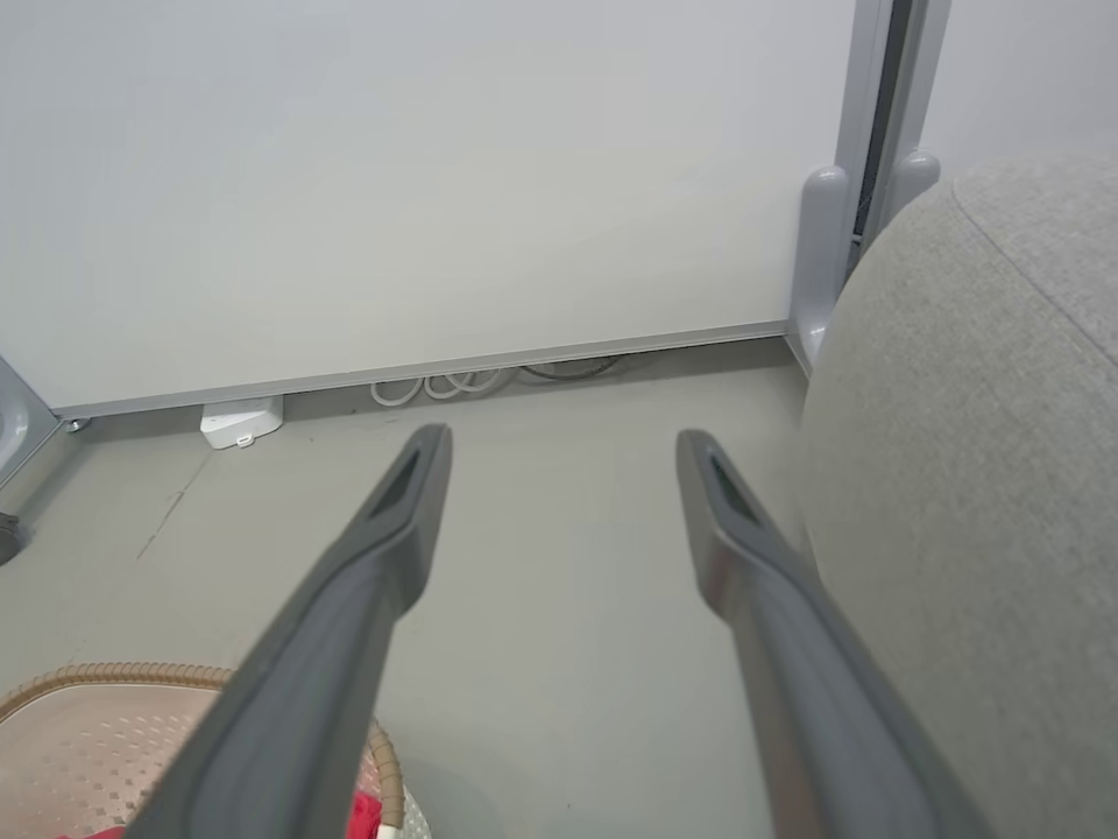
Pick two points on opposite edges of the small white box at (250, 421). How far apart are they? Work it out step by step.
Physical size ≈ 9.8 cm
Edge pixels: (200, 428), (282, 418)
Apparent size = √((282 − 200)² + (428 − 418)²) = 83 px
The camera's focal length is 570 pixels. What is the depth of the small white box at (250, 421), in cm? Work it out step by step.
Distance from the camera = focal length × physical size ÷ apparent size = 570 × 9.8 ÷ 83 = 67.3 cm
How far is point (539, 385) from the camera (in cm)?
73.4
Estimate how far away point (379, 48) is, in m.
0.45
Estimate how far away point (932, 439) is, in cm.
21.7
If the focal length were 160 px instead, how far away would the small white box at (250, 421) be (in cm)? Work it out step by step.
Distance from the camera = focal length × physical size ÷ apparent size = 160 × 9.8 ÷ 83 = 18.9 cm
